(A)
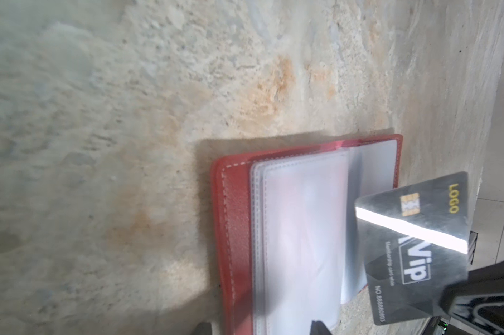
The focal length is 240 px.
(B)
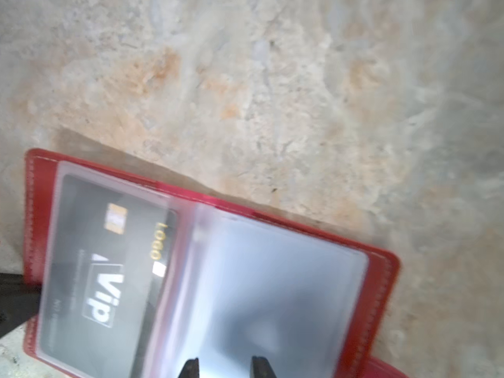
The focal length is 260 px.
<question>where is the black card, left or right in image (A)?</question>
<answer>right</answer>
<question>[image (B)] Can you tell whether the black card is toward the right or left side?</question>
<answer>left</answer>
